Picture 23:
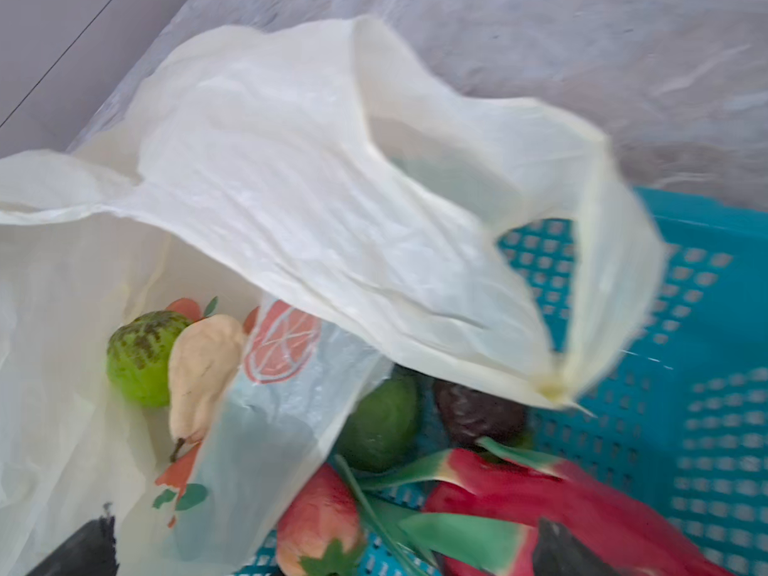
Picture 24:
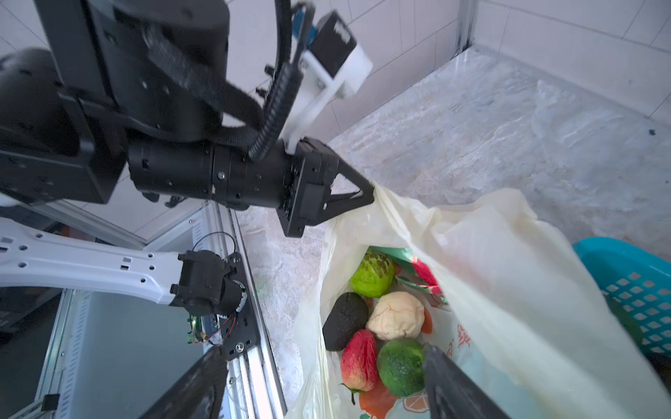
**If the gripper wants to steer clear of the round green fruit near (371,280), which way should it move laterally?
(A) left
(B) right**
A

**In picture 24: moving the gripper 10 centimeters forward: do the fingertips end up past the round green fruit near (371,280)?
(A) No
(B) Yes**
A

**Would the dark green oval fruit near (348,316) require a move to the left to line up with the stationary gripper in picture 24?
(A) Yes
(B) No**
A

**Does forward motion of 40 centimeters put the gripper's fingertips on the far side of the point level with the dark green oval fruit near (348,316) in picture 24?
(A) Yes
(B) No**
A

